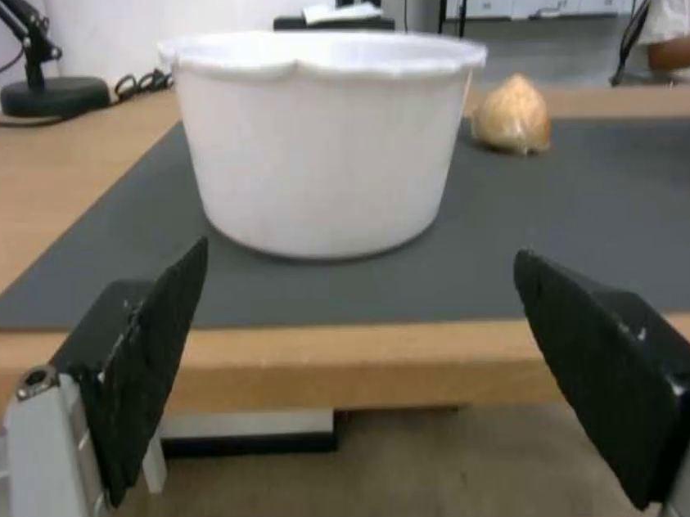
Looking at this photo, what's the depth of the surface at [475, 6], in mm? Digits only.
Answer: 2690
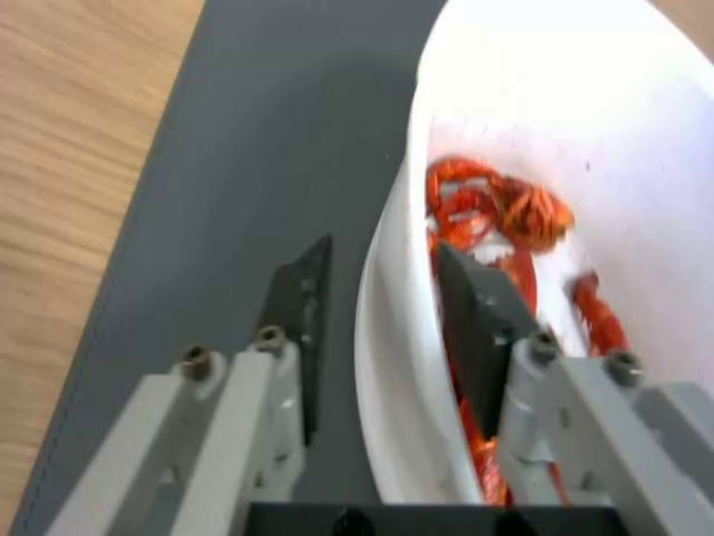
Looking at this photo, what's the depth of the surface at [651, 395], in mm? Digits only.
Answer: 74
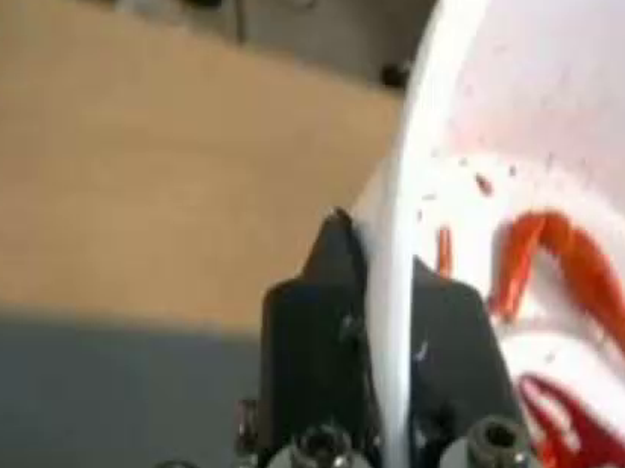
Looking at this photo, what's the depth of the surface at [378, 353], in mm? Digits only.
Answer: 115
